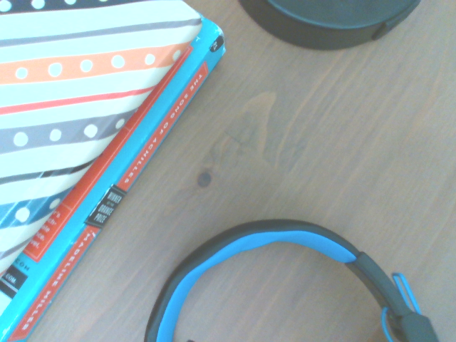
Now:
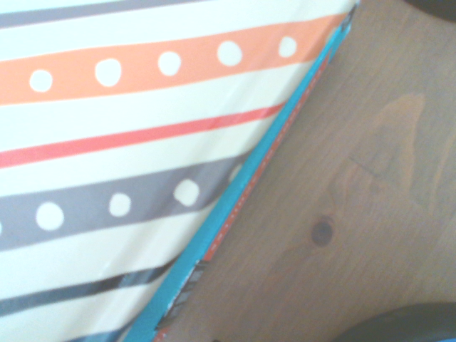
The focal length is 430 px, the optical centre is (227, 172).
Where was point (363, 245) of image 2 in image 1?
[230, 187]
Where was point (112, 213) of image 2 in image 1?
[51, 139]
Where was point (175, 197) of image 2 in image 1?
[84, 133]
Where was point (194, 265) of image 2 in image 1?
[110, 187]
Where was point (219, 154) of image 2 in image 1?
[109, 112]
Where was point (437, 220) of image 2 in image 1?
[279, 173]
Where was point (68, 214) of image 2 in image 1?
[30, 138]
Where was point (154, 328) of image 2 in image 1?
[83, 222]
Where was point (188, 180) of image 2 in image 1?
[91, 124]
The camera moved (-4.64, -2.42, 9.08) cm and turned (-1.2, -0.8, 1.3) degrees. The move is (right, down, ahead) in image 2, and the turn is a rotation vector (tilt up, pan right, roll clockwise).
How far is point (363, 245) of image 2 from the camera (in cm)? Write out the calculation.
Match in image 1: (230, 187)
Lens distortion: small
With the camera's turn undone = (230, 187) rotated by (1.2, 0.8, -1.3) degrees = (236, 178)
Shift in x = 236 - 363 = -127 px
Pixels from centre = 236 - 227 = 9 px
Depth = (focal length × move right - pixels from centre × move ahead) / shift = (430 × (-4.64) - 9 × 9.08) / (-127) = (-1995.2 - 81.72) / (-127) = -2076.92 / (-127) = 16.4 cm
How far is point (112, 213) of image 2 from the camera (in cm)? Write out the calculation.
Match in image 1: (51, 139)
Lens distortion: small
With the camera's turn undone = (51, 139) rotated by (1.2, 0.8, -1.3) degrees = (57, 134)
Shift in y = 134 - 213 = -79 px
Pixels from centre = 134 - 172 = -38 px
Depth = (focal length × move down - pixels from centre × move ahead) / shift = (430 × (-2.42) - (-38) × 9.08) / (-79) = (-1040.6 - (-345.04)) / (-79) = -695.56 / (-79) = 8.8 cm
